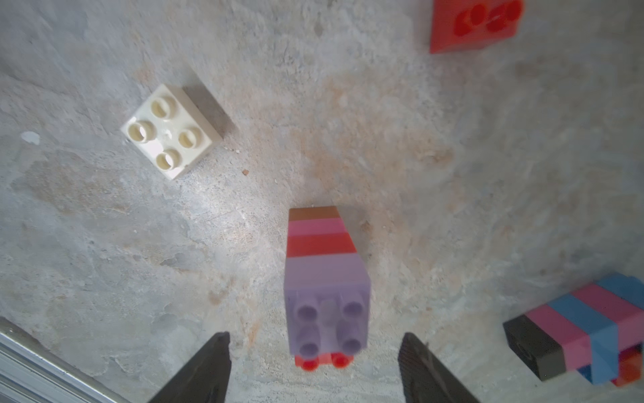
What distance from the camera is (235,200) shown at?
145 mm

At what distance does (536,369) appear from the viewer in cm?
17.8

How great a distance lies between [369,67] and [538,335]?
23.0 centimetres

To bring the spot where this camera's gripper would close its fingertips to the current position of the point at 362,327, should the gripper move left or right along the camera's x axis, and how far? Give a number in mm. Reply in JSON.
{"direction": "right", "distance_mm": 19}

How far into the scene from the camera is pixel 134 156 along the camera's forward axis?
0.13 m

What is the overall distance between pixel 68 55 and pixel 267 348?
21.4cm

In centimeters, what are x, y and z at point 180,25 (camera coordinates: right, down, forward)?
(-6.6, -8.7, 11.3)

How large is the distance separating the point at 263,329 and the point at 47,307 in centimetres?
15.6

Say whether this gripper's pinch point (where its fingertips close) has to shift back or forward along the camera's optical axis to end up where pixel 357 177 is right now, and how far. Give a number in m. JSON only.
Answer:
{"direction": "forward", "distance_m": 0.050}

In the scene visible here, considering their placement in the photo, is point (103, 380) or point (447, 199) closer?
point (447, 199)

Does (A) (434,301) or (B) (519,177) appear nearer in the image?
(B) (519,177)

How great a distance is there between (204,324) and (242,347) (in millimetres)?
36

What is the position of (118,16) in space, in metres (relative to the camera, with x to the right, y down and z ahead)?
(-0.094, -0.089, 0.110)

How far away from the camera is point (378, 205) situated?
0.15m

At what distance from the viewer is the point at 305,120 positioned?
132 mm

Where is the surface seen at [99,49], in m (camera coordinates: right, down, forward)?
(-0.107, -0.077, 0.114)

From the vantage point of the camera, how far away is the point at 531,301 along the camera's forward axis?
19.2 centimetres

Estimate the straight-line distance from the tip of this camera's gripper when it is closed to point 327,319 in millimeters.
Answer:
19

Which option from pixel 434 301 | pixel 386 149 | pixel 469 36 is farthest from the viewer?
pixel 434 301

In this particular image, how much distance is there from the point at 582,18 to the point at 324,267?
187mm

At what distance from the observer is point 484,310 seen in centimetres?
19.2

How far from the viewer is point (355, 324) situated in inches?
3.32

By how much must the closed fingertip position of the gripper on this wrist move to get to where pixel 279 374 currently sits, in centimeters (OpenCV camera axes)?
(-3.0, 8.4, 10.8)

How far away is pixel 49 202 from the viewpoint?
0.454 feet

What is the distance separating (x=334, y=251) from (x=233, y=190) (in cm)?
8.0

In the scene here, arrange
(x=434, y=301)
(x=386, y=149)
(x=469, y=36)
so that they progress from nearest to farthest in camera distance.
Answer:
(x=469, y=36)
(x=386, y=149)
(x=434, y=301)

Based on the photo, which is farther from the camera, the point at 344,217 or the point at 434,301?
the point at 434,301
